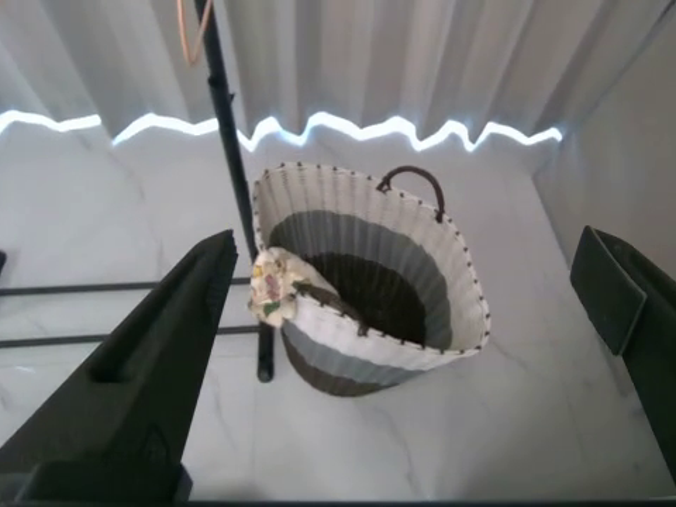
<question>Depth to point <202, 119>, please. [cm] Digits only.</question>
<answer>148.8</answer>
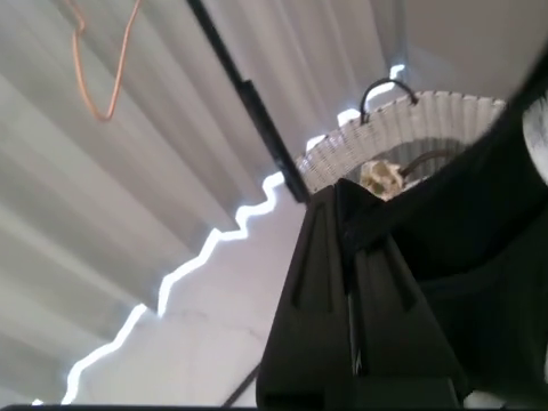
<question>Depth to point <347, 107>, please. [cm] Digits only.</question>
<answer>165.5</answer>
